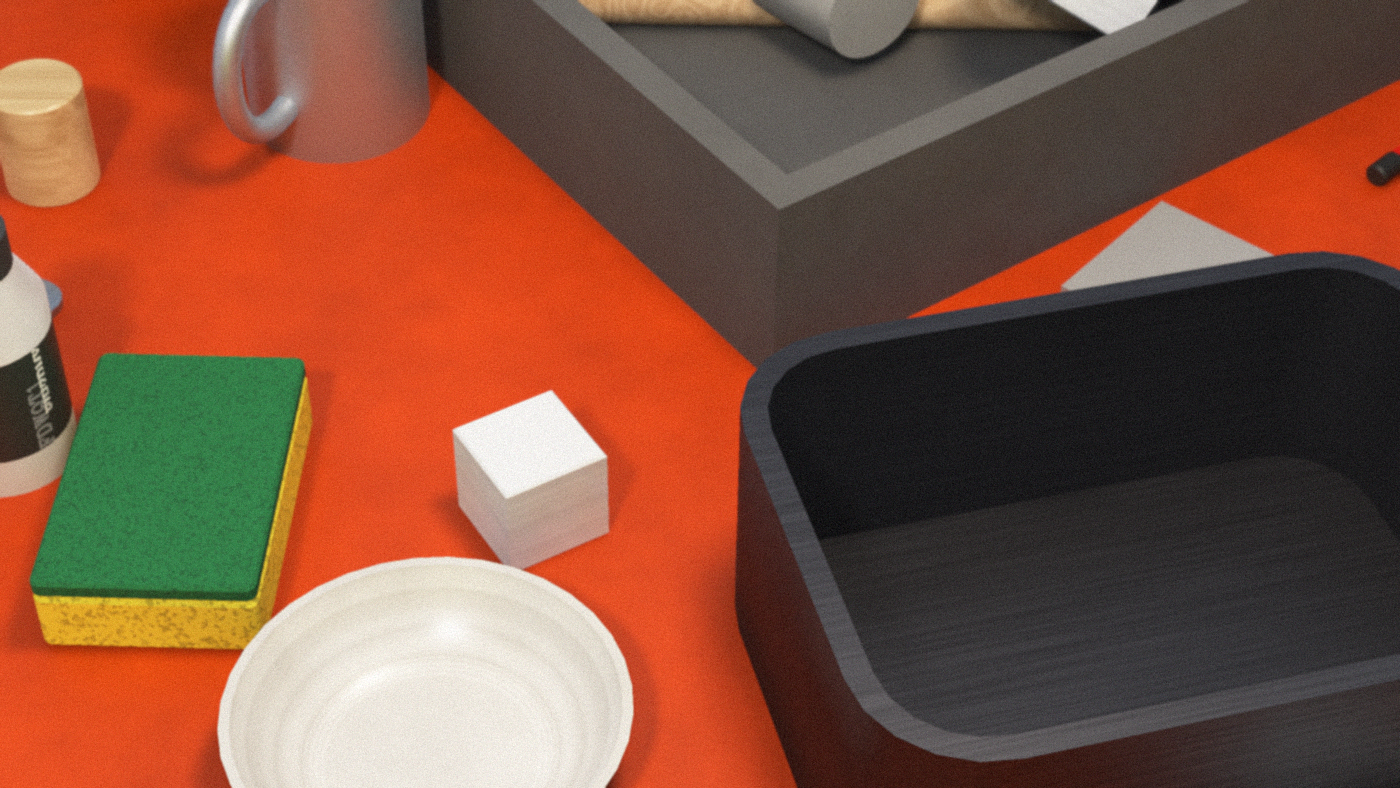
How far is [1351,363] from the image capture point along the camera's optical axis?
0.758 metres

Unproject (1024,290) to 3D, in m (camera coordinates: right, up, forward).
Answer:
(0.115, 0.037, 0.858)

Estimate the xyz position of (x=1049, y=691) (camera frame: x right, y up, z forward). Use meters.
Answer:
(0.104, -0.089, 0.717)

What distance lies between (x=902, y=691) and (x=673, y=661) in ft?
0.229

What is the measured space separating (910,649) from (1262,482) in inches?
5.49

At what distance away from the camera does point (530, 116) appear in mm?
896

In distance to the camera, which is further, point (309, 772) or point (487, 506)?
point (487, 506)

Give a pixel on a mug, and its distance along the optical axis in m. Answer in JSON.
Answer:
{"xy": [323, 76], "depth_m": 0.881}

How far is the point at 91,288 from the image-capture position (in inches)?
33.61

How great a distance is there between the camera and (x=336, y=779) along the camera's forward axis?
2.261 feet

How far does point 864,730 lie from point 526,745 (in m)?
0.128

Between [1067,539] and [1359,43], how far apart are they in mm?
275

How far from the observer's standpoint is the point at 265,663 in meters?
0.698

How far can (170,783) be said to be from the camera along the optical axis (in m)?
0.693

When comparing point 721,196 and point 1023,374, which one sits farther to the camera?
point 721,196

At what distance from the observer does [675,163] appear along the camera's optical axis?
815 mm

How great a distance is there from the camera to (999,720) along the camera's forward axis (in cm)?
70.9

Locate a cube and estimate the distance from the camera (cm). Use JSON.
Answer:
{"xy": [531, 481], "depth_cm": 73.4}
